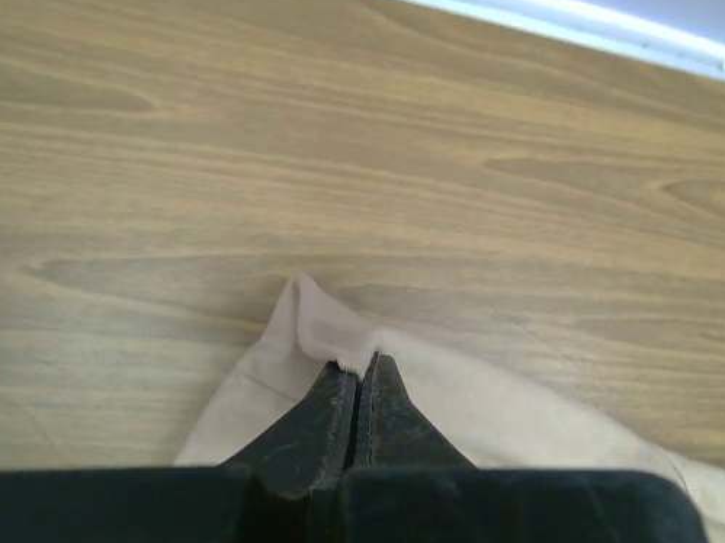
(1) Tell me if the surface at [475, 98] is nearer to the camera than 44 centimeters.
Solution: Yes.
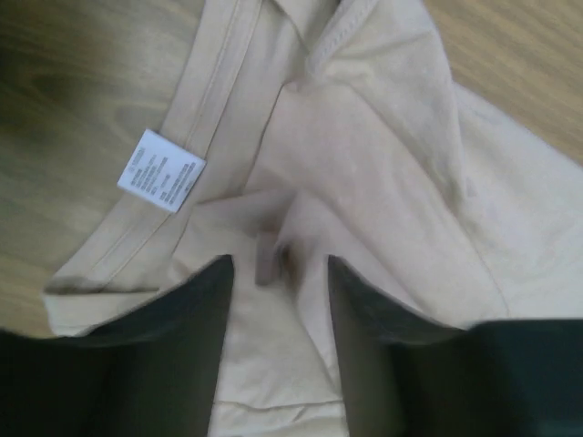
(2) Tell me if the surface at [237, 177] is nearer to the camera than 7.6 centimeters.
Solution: No.
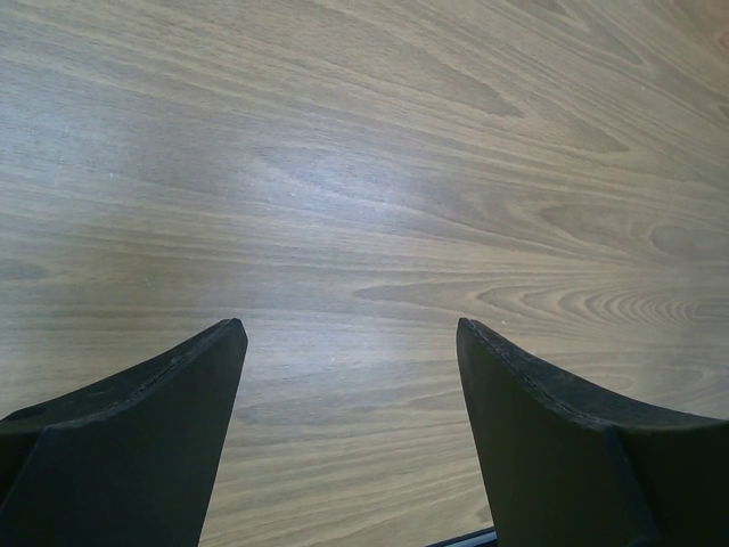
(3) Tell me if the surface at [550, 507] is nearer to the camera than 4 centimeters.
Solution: No.
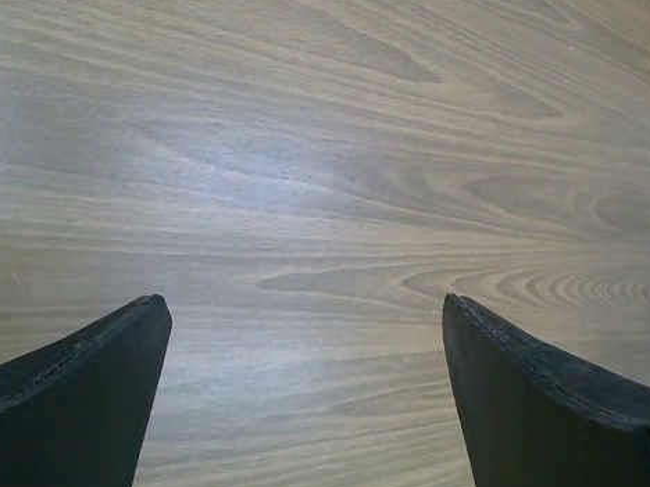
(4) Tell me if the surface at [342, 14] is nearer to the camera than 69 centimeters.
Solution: Yes.
